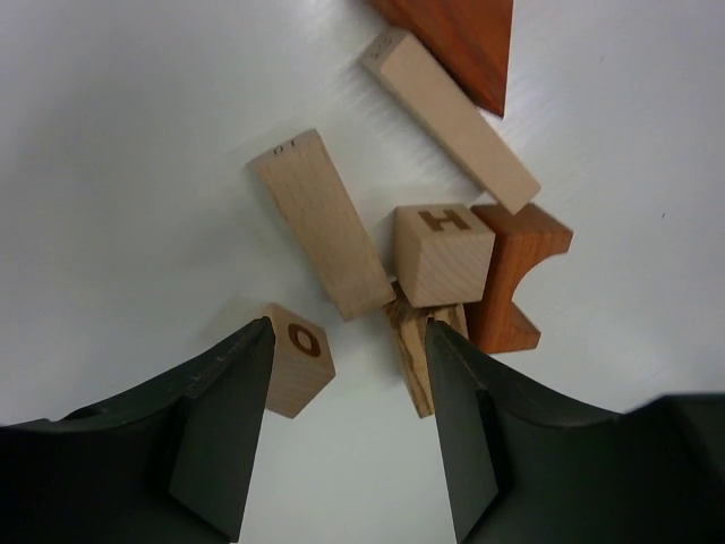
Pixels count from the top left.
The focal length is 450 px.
Depth to the spot at pixel (326, 287), please. No need to be exact. About 0.17 meters
Quick one: depth of the spot at pixel (276, 67)? No need to be exact. About 0.14 meters
Tell which is farther away: the spot at pixel (296, 151) or the spot at pixel (679, 316). The spot at pixel (679, 316)
How far from the spot at pixel (679, 316) is the spot at pixel (13, 169)? No need to be exact. About 0.32 meters
How far away from the viewer does the spot at pixel (483, 147) sit? No need to be exact. About 0.15 meters
For this image, determine the depth of the spot at pixel (383, 481). No need to be exact. About 0.27 meters
I need to know if the spot at pixel (13, 169) is closer than 0.06 meters to the camera. (yes/no) No
